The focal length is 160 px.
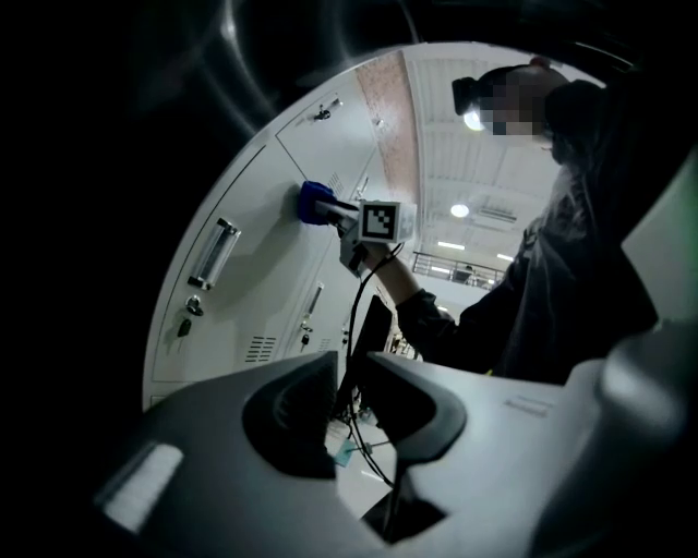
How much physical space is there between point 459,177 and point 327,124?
4.88 m

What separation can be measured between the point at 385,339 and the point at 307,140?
67.18 inches

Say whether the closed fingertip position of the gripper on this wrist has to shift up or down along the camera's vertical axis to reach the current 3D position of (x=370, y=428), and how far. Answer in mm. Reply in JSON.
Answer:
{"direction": "down", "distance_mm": 1588}

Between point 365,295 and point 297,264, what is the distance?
547 millimetres

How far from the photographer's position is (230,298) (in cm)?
23.7

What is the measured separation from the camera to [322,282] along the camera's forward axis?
0.47 meters

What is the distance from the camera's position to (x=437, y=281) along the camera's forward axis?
5.15m

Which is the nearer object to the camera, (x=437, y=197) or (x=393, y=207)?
(x=393, y=207)

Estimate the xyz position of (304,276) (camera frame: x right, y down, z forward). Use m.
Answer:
(-0.115, -0.002, 0.399)

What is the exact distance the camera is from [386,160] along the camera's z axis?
174.6 cm

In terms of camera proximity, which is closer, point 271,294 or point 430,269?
point 271,294

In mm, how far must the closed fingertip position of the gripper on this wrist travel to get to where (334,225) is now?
249

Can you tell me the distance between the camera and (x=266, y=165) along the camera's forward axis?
0.23 meters

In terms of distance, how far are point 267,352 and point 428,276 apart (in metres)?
5.74

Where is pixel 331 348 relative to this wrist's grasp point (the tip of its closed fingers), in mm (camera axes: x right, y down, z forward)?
(-89, 232, 514)

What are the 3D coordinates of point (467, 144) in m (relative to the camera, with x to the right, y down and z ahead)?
(2.644, -3.033, 2.676)

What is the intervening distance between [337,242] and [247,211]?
0.29m

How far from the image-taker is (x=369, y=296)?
90.3cm

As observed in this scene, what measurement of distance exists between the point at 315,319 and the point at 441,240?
627.5 cm

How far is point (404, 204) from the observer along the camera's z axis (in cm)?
23.5

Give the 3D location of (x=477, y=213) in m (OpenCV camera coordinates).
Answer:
(3.889, -1.982, 4.185)

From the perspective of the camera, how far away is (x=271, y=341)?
33.7 cm

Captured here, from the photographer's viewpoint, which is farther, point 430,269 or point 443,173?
point 430,269

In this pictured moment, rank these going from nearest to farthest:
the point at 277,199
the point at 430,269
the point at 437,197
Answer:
the point at 277,199 < the point at 437,197 < the point at 430,269

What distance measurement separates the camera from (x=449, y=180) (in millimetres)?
3687

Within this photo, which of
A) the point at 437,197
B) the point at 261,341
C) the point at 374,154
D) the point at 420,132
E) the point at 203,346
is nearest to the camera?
the point at 203,346

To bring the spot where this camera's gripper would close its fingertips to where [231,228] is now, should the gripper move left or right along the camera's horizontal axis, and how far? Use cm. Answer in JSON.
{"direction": "left", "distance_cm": 19.1}
